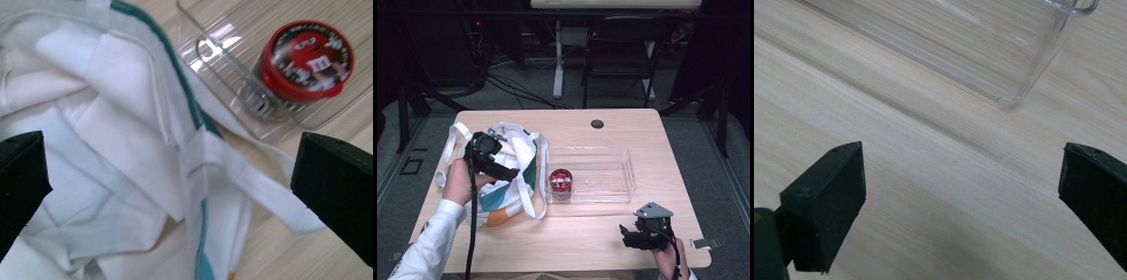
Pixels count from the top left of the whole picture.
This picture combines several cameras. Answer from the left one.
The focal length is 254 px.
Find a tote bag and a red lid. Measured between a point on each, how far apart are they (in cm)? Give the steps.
Tote bag: at (97, 146), depth ~ 26.5 cm
Red lid: at (308, 59), depth ~ 19.0 cm
Offset across the image ~ 18.8 cm
Depth offset = 26.5 - 19.0 = 7.5 cm
Straight-line distance = sqrt(offset across the image**2 + depth offset**2) = sqrt(18.8**2 + 7.5**2) = 20.2 cm
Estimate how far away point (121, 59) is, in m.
0.241
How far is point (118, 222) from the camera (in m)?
0.239
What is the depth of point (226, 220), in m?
0.177
